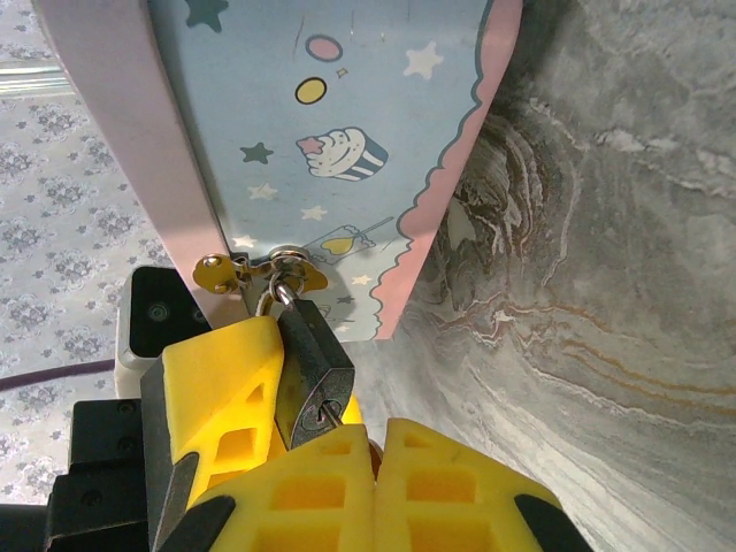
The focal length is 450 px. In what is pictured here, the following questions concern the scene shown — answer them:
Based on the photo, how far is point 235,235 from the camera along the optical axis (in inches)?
4.78

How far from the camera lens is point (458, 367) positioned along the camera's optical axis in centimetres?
17.8

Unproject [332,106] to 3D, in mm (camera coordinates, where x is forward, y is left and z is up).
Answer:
(91, 7, 35)

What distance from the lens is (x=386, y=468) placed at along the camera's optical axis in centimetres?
7.1

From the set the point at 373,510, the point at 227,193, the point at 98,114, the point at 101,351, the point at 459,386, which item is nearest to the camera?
the point at 373,510

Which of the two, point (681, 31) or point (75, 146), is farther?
point (75, 146)

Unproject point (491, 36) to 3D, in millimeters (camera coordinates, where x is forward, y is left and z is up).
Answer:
(83, -23, 45)

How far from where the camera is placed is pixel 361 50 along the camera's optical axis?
8.2 cm

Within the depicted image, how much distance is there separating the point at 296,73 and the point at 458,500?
0.08 m

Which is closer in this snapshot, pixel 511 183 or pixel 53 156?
pixel 511 183

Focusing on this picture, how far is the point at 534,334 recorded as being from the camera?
0.12m

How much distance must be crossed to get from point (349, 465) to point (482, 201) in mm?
90

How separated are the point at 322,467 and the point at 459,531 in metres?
0.02

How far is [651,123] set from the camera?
73 millimetres

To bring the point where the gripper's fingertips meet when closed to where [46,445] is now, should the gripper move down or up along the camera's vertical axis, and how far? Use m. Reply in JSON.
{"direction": "down", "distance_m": 0.201}

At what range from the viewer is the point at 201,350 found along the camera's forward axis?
123 mm

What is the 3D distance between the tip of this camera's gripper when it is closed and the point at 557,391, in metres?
0.05

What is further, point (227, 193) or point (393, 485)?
point (227, 193)

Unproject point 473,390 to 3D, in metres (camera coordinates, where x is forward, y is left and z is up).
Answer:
(0.167, -0.039, -0.042)

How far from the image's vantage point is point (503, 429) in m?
0.15

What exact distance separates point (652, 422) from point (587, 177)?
1.91 inches

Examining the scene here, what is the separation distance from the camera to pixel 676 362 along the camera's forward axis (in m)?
0.08

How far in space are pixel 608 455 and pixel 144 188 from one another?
119 millimetres

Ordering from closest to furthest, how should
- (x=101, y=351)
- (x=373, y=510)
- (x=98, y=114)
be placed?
(x=373, y=510), (x=98, y=114), (x=101, y=351)

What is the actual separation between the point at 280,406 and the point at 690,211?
0.10 metres

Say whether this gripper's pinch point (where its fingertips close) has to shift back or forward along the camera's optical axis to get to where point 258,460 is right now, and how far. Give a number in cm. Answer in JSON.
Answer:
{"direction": "forward", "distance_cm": 2.9}

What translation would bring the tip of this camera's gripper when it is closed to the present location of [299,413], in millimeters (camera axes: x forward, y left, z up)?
(17, 18, 2)
